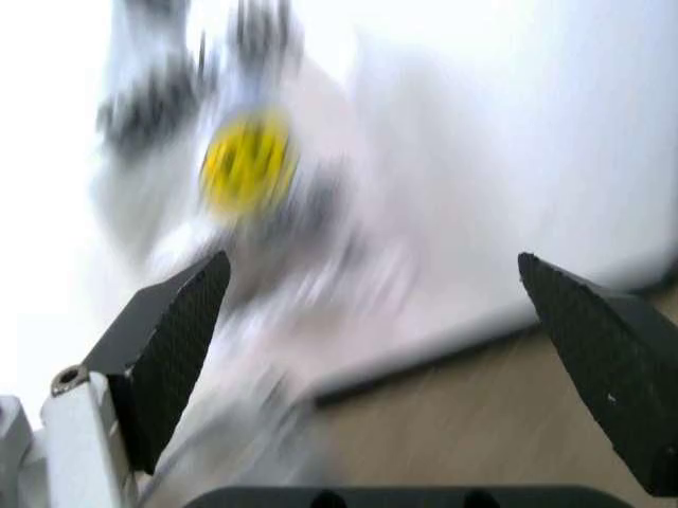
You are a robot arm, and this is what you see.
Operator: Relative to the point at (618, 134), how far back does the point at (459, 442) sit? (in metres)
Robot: around 0.089 metres
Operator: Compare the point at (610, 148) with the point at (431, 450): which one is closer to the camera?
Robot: the point at (610, 148)
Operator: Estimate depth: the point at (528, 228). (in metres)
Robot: around 0.456 metres
